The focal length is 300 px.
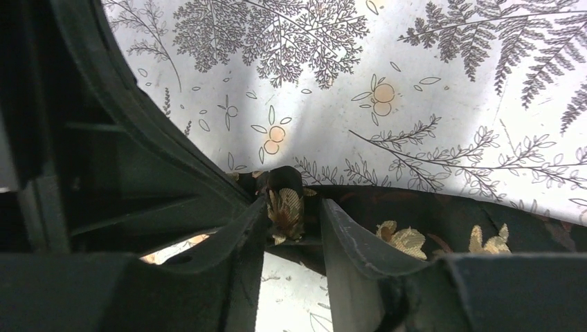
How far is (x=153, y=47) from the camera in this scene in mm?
193

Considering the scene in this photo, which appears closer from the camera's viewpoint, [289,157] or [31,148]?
[31,148]

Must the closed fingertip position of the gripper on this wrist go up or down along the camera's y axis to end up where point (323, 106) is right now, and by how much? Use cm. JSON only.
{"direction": "up", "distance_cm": 5.2}

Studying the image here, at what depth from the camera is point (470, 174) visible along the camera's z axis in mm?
140

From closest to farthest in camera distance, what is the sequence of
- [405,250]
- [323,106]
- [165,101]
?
[405,250]
[323,106]
[165,101]

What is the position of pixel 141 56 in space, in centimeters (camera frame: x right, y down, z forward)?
(-10.2, -7.5, 19.6)

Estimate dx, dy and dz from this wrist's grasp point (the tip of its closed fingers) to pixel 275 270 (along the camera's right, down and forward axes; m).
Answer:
(-0.011, 0.039, 0.022)

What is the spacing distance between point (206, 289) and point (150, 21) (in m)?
0.198

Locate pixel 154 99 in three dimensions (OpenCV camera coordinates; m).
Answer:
(-0.092, -0.046, 0.193)

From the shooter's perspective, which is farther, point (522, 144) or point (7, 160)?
point (522, 144)

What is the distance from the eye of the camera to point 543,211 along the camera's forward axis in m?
0.132

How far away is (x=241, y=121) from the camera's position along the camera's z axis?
0.574 ft

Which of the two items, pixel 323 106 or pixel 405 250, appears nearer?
pixel 405 250

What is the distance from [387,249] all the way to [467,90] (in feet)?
0.319

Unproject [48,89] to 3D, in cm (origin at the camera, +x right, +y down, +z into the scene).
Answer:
(-6.3, -2.0, 7.5)

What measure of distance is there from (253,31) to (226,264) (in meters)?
0.144

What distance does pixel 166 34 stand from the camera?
0.190m

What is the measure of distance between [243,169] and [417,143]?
3.78 inches

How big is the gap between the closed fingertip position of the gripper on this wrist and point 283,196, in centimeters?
0.9

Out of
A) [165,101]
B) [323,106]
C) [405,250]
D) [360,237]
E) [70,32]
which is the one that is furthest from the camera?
[165,101]

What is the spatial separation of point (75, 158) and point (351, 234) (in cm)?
9.3

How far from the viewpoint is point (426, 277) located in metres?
0.041

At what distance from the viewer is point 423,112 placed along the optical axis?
146mm

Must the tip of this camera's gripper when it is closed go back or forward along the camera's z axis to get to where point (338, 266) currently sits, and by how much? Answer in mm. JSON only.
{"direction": "back", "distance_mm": 47}

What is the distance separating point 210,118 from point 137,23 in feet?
0.282

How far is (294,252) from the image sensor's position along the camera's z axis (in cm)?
16.0

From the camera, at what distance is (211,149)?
18.2 centimetres
